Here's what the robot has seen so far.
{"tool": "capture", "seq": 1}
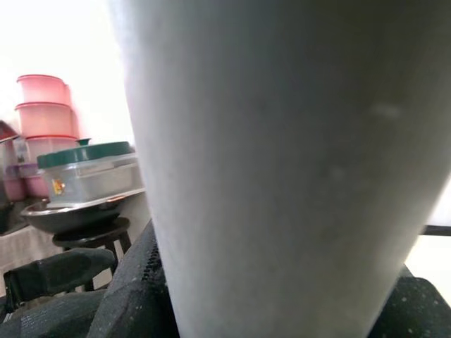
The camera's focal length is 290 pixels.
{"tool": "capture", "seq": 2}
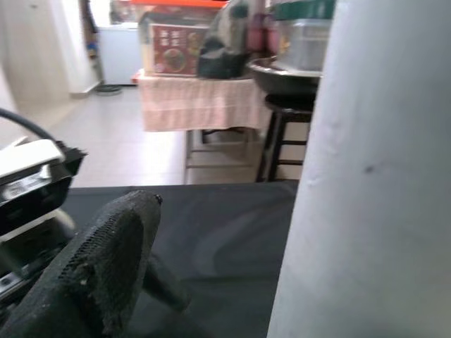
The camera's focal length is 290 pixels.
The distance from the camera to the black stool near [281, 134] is 32.5 in.
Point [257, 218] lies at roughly 14.7 in from the camera.
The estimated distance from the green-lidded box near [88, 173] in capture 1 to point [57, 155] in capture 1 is 3.7 in.
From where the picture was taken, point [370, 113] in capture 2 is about 2.5 in away.
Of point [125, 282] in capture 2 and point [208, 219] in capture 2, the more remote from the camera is point [208, 219] in capture 2.
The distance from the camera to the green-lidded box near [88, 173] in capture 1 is 32.2 in.
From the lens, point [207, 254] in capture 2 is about 12.3 in away.
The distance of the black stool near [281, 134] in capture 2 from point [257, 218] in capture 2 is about 19.5 in.
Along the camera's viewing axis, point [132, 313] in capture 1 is 2.4 in out.
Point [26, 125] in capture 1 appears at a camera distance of 36.4 in.
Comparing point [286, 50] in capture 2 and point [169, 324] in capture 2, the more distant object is point [286, 50] in capture 2.
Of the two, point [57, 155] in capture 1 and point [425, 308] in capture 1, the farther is point [57, 155] in capture 1.
